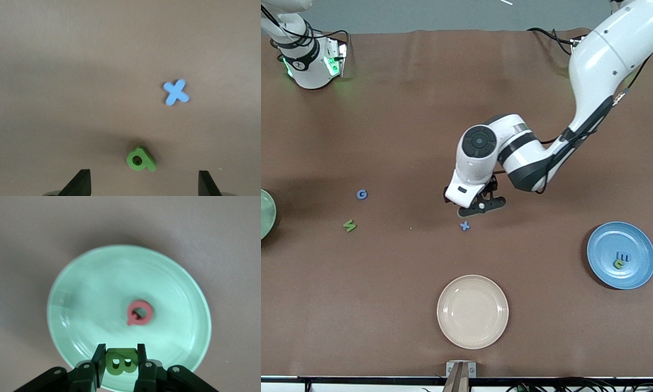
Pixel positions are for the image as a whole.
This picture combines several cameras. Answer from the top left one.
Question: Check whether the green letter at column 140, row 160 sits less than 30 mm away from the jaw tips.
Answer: No

